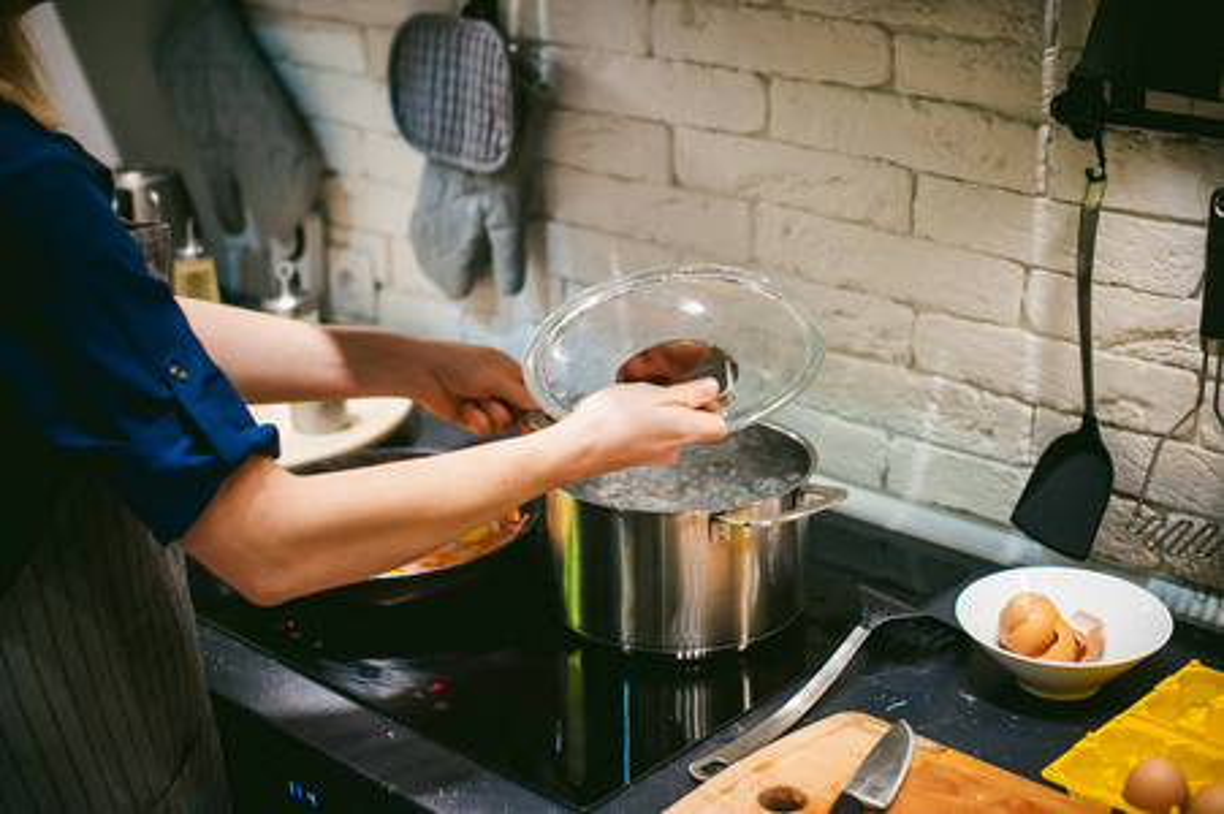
(1) Any idea how wide the hanging pot holder is? Answer in a sentence.
Solution: Measured across, the hanging pot holder comes to 0.16 meters.
(2) I'd like to know which is nearer the camera: the white bowl or the hanging pot holder. Answer in a sentence.
Solution: Comparing the white bowl with the hanging pot holder, the nearer to the camera is the white bowl.
(3) Which spans more at its longest, the black spatula or the white bowl? Answer in a sentence.
Solution: For the black spatula versus the white bowl, the larger object is the black spatula.
(4) Range to the black spatula? Answer in a sentence.
Solution: The black spatula is at a depth of 1.62 meters.
(5) Can u tell how long the glass pot lid is
Answer in a sentence.
Solution: In real life, the glass pot lid is about 0.22 meters long.
(6) hey which is further back, the stainless steel pot or the oven mitt seen at <481, 207>
Answer in a sentence.
Solution: When the stainless steel pot and the oven mitt seen at <481, 207> are compared by camera distance, the farther is the oven mitt.
